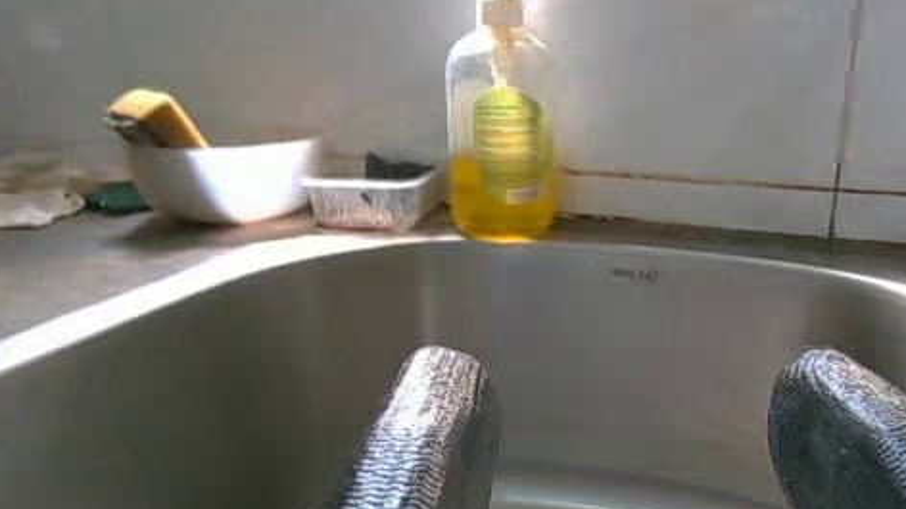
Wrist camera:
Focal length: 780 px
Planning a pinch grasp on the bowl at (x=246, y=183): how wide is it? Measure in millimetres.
Around 52 mm.
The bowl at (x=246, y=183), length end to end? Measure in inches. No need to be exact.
Around 4 in.
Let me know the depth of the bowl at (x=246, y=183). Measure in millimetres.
Around 500 mm.
